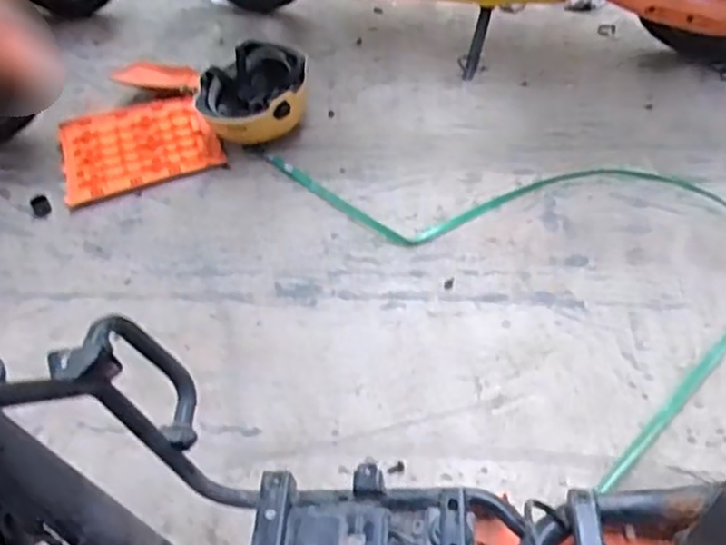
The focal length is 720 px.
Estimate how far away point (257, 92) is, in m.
1.44
